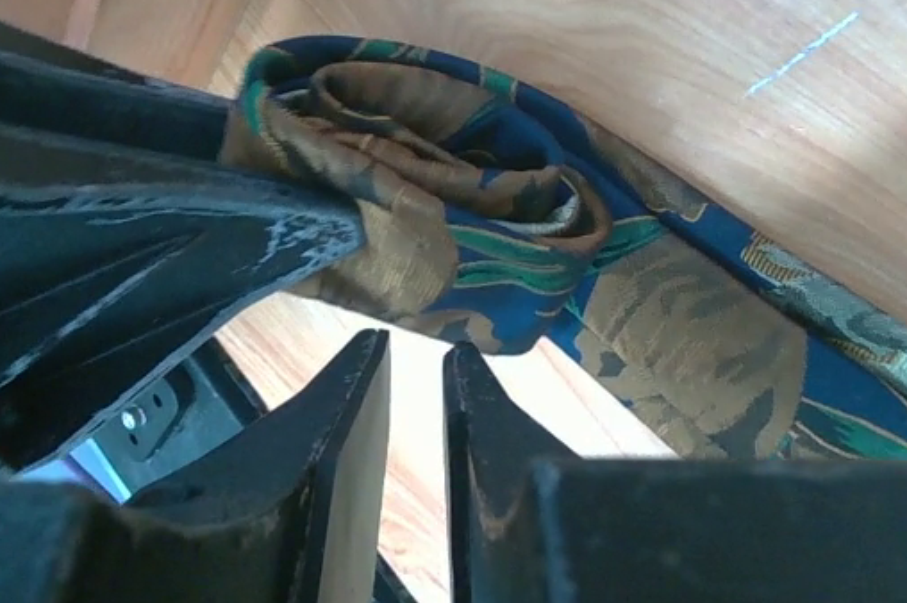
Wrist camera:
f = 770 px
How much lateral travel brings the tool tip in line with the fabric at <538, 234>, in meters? 0.024 meters to the right or so.
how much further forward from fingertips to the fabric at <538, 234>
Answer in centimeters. Still 1.6 centimeters.
